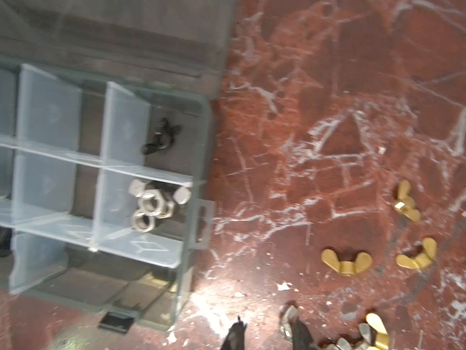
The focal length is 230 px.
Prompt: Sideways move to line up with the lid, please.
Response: 10.9 cm to the left

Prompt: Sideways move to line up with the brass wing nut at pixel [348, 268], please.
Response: 8.3 cm to the right

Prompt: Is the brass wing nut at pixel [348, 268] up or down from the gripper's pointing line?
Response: Down

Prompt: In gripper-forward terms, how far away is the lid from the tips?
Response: 21.1 cm

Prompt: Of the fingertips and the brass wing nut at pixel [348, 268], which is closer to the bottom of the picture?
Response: The fingertips

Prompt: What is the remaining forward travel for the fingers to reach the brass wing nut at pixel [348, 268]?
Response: 11.3 cm

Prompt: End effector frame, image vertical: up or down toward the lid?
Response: Up

